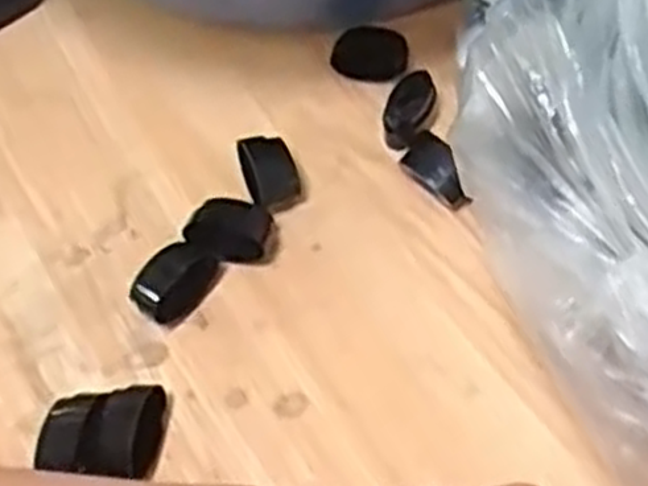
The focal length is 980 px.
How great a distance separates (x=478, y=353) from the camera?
14.81 inches

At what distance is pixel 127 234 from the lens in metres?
0.419

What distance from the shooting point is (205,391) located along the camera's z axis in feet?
1.232

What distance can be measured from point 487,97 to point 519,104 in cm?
1.1

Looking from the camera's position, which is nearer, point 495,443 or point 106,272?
point 495,443

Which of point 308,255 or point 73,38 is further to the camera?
point 73,38

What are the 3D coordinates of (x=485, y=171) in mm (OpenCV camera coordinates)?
(52, -23, 313)

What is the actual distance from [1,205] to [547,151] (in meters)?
0.247

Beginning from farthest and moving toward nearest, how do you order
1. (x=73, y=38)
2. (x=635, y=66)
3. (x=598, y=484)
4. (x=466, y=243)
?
(x=73, y=38) > (x=466, y=243) > (x=598, y=484) > (x=635, y=66)

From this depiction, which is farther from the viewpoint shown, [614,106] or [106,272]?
[106,272]

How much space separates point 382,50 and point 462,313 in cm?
13.4

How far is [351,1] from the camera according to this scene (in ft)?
1.485

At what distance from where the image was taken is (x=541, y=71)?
305 millimetres

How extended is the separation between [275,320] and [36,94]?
17.4cm

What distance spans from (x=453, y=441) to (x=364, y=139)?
0.140 metres

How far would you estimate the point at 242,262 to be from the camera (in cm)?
40.4

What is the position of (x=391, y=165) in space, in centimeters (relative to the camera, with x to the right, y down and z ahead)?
(2.9, -3.3, 42.1)

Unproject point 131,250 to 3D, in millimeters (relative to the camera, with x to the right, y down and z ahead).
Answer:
(-79, 3, 414)

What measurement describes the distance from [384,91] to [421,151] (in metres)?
0.043

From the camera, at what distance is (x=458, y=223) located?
0.404m

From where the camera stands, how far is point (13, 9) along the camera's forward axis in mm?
496

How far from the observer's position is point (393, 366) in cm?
37.7

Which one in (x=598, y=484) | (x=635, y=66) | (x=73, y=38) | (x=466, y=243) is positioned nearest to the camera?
(x=635, y=66)
